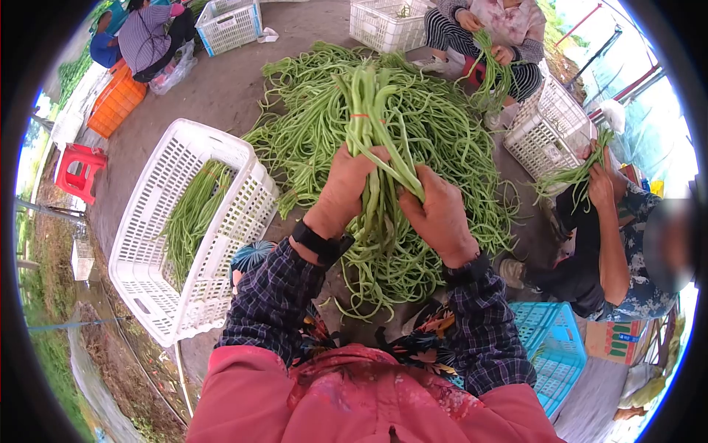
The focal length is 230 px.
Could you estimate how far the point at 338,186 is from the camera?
0.262 m

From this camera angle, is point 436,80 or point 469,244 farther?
point 436,80

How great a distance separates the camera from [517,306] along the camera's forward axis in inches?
27.44

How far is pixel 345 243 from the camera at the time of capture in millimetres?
339

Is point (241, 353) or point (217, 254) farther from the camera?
point (217, 254)

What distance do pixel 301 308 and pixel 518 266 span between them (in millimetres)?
884

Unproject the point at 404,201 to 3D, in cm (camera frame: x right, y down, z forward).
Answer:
(5.9, -3.7, 28.0)

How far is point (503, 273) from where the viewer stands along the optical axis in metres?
0.789

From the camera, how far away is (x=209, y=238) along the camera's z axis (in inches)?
18.44

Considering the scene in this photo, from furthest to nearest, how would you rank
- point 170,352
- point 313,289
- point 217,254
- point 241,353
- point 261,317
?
point 170,352 → point 217,254 → point 313,289 → point 261,317 → point 241,353

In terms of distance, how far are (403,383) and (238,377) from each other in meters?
0.214

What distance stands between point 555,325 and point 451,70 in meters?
1.463

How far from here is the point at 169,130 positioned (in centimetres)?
49.3

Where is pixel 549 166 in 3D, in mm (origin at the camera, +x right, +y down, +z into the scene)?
(1003, -341, 831)

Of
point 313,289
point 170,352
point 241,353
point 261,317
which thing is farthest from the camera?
point 170,352

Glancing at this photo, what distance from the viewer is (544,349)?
671 mm

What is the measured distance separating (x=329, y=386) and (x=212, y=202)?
2.489 ft

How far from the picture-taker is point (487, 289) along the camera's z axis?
261 mm

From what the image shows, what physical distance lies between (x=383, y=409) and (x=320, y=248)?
23.2cm

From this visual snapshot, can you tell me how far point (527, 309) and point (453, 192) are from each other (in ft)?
2.377

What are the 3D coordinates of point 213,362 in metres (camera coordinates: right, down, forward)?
(-0.157, 0.142, 0.178)

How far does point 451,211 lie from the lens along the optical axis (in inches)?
9.93

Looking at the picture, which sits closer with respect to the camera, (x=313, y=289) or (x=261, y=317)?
(x=261, y=317)
